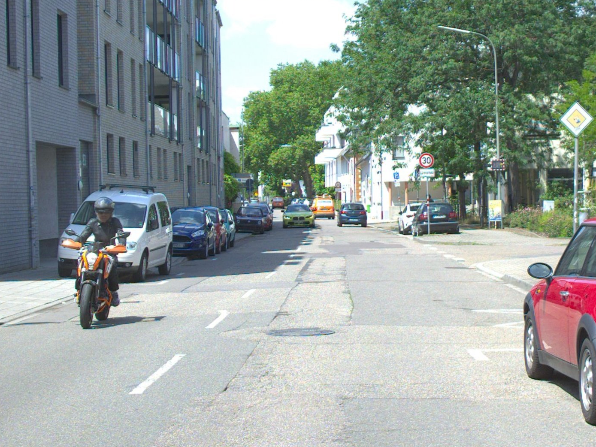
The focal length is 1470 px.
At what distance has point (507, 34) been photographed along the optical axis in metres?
64.1

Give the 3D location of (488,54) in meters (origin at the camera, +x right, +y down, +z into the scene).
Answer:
(9.25, -8.16, 71.26)

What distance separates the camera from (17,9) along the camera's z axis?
31.8 metres

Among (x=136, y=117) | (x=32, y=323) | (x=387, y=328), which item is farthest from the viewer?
(x=136, y=117)

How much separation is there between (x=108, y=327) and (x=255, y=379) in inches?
262

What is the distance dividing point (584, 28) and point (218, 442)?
57.5 m

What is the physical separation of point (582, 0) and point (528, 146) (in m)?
7.55

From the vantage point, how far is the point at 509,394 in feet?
38.1

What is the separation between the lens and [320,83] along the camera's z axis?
77721mm

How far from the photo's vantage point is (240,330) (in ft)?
57.5

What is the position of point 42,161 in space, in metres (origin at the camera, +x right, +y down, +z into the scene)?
(-5.88, -1.40, 33.85)

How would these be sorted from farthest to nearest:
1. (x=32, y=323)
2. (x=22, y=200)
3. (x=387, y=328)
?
(x=22, y=200) → (x=32, y=323) → (x=387, y=328)

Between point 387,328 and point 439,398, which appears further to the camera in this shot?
point 387,328

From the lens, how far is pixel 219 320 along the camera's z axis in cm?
1912

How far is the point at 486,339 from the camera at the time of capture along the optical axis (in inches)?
637

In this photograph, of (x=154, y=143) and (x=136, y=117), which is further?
(x=154, y=143)

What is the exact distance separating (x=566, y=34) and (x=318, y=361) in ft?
174

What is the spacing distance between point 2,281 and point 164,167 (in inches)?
1129

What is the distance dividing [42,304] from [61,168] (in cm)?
1735

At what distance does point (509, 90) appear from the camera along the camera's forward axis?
68.4 m

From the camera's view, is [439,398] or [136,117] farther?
[136,117]

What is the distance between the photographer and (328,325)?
707 inches

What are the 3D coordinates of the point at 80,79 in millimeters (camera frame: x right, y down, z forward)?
(-5850, -3846, 39589)
